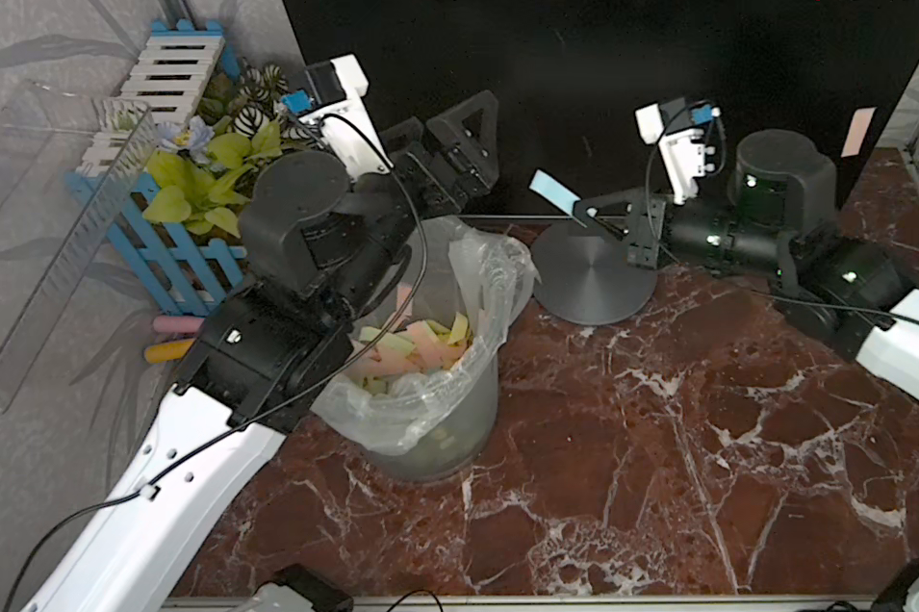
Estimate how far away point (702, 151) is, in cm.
61.7
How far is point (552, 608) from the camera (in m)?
0.795
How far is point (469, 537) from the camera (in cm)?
82.7
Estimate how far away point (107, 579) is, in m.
0.388
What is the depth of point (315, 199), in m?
0.425
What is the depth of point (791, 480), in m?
0.872
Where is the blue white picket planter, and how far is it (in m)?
(169, 78), 0.957 m
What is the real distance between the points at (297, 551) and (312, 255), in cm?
55.2
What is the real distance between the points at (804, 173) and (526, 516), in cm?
55.6
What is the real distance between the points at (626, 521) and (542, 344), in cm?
25.7
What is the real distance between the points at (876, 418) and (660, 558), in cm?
34.4
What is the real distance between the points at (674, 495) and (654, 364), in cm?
17.6
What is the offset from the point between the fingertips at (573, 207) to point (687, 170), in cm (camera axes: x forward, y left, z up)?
-4.5, -9.8, 3.2
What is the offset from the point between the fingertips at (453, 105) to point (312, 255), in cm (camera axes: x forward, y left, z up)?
-16.8, 6.4, -11.7
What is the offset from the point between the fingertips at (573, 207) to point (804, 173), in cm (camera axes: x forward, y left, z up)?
-15.1, -16.3, 2.5
